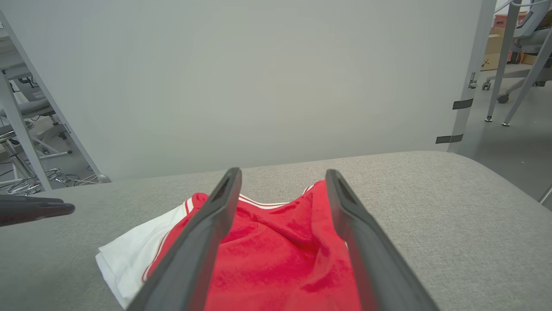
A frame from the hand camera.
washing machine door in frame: No
measured depth of point (48, 39): 55 cm
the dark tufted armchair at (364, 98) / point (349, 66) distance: Can't see any dark tufted armchair
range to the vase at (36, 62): Not in the image
the pale wall at (258, 87) range from camera: 54 cm
